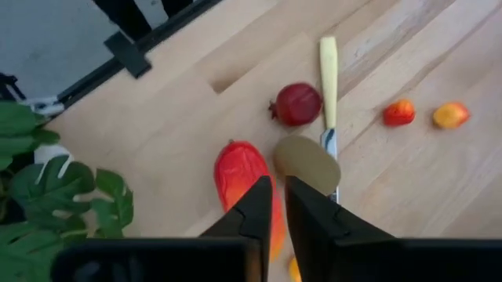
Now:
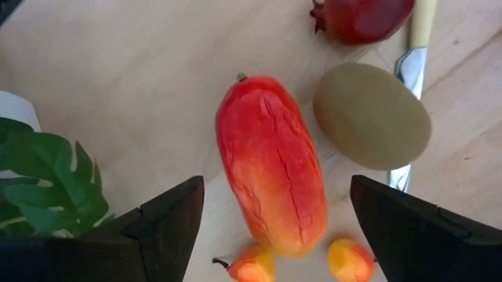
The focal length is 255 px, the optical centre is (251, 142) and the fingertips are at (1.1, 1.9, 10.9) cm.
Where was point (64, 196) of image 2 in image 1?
[117, 210]
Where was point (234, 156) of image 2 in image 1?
[227, 186]
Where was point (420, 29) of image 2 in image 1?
[330, 118]
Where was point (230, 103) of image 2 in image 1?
[225, 155]
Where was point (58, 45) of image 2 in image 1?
[105, 123]
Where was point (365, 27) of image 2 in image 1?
[297, 116]
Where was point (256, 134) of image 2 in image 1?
[240, 173]
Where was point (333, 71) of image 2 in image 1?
[284, 140]
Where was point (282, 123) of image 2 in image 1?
[255, 167]
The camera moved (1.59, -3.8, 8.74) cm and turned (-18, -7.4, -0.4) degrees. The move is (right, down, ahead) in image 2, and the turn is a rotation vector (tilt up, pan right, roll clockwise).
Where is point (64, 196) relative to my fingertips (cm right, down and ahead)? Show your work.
Match in image 1: (117, 210)
Lens distortion: small
Without the rotation = (117, 210) rotated by (18, 7.4, 0.4) degrees = (160, 126)
Shift in x = 160 - 64 = 96 px
Pixels from centre = 160 - 251 = -91 px
Depth = (focal length * move right - pixels from centre * move ahead) / shift = (255 * 1.59 - (-91) * 8.74) / 96 = (405.45 - (-795.34)) / 96 = 1200.79 / 96 = 12.5 cm
Right of the camera = (x - centre x) * depth / focal length = (64 - 251) * 12.5 / 255 = -9.2 cm
Down from the camera = (y - centre y) * depth / focal length = (196 - 142) * 12.5 / 255 = 2.6 cm
From the fingertips = (right, down, depth) - fingertips = (-9.2, 2.6, 12.5) - (1.1, 1.9, 10.9) = (-10.3, 0.7, 1.6) cm
Would closing now pinch that exact spot? no
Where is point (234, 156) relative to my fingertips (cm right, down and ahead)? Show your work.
Match in image 1: (227, 186)
Lens distortion: small
Without the rotation = (227, 186) rotated by (18, 7.4, 0.4) degrees = (260, 105)
Shift in y = 105 - 156 = -51 px
Pixels from centre = 105 - 142 = -37 px
Depth = (focal length * move down - pixels from centre * move ahead) / shift = (255 * (-3.8) - (-37) * 8.74) / (-51) = (-969 - (-323.38)) / (-51) = -645.62 / (-51) = 12.7 cm
Right of the camera = (x - centre x) * depth / focal length = (234 - 251) * 12.7 / 255 = -0.8 cm
Down from the camera = (y - centre y) * depth / focal length = (156 - 142) * 12.7 / 255 = 0.7 cm
From the fingertips = (right, down, depth) - fingertips = (-0.8, 0.7, 12.7) - (1.1, 1.9, 10.9) = (-1.9, -1.2, 1.8) cm
Would closing now pinch that exact spot? no
